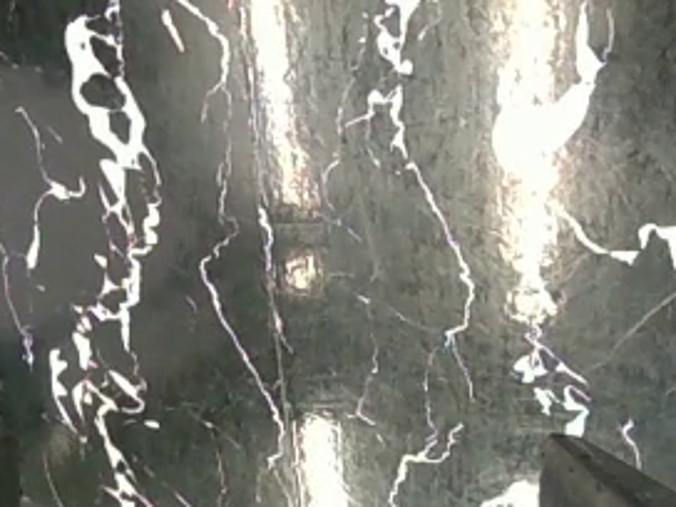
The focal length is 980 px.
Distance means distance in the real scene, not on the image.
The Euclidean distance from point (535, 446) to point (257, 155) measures 104 mm.
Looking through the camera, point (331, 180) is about 249 mm away.
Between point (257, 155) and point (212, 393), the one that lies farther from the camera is point (212, 393).
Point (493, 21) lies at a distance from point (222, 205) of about 97 mm.
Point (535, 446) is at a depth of 249 mm.
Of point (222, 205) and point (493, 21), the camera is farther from point (222, 205).
